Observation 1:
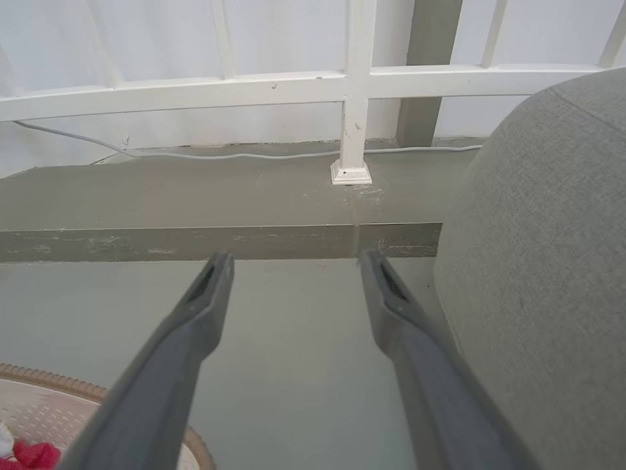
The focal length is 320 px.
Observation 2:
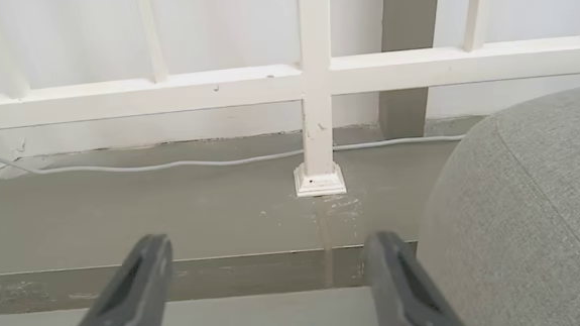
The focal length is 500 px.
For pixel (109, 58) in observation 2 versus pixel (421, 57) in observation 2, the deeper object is pixel (109, 58) in observation 2.
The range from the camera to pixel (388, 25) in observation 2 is 832 mm.
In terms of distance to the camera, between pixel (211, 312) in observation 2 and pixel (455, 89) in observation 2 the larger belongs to pixel (455, 89) in observation 2.
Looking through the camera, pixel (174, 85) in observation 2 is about 637 mm away.
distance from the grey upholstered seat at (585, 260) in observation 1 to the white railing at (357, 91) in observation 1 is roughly 414 mm
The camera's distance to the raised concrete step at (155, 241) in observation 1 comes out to 513 mm.
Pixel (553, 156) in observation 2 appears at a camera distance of 310 mm.
